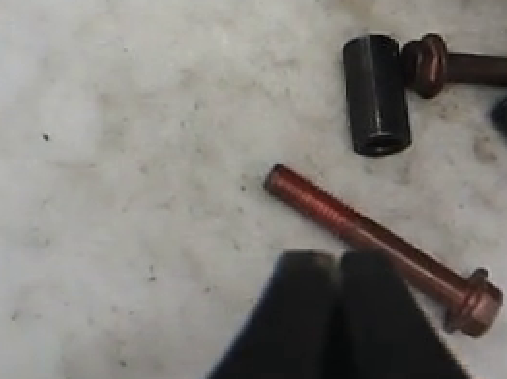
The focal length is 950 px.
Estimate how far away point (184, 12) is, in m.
0.291
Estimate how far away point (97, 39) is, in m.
0.278
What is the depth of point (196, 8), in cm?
29.2
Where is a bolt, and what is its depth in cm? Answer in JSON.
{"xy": [473, 302], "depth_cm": 26.0}
